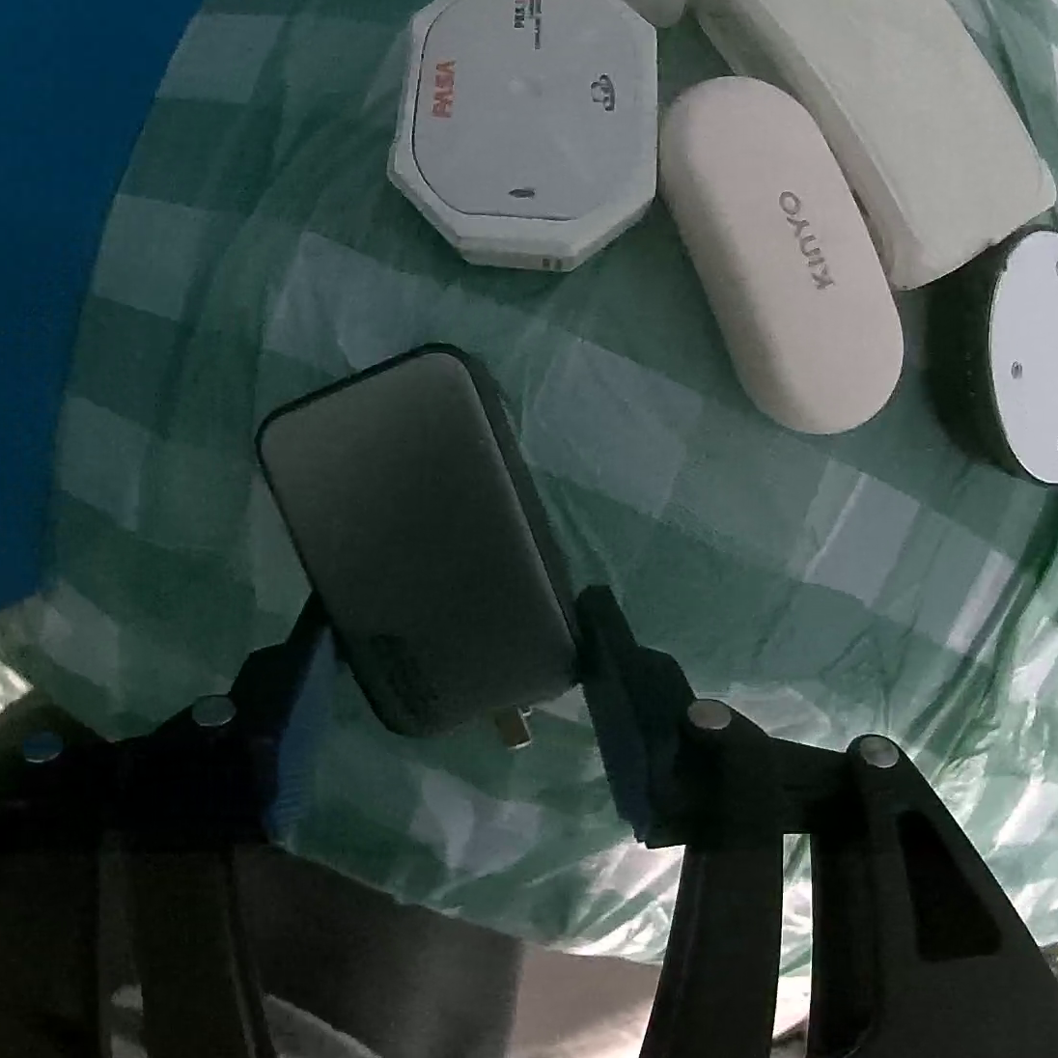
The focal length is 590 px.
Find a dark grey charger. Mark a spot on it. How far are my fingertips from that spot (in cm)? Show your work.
Where the fingertips would meet: at (472, 620), depth ≈ 12.9 cm
Dark grey charger: at (412, 530), depth ≈ 10.0 cm
Ahead = object depth - fingertip depth = 10.0 - 12.9 = -2.9 cm
Right of the fingertips ≈ -1.0 cm
Down from the fingertips ≈ -2.4 cm
Straight-line distance = √(ahead² + right² + down²) = √((-2.9)² + (-1.0)² + (-2.4)²) = 3.9 cm
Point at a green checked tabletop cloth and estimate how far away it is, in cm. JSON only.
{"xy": [822, 598], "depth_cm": 12.4}
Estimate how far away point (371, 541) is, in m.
0.10
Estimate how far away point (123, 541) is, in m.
0.15
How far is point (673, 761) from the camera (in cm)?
6.9
